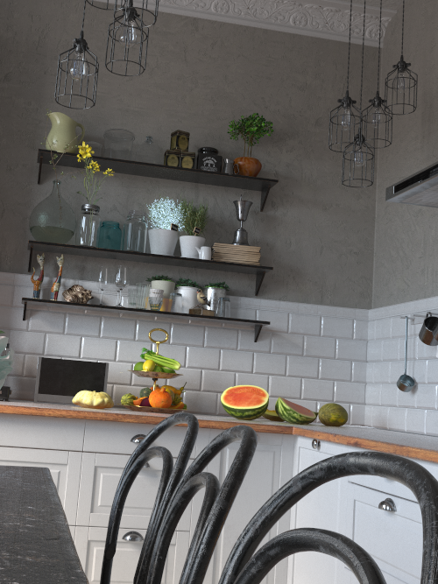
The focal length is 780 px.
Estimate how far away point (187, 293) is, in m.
4.178
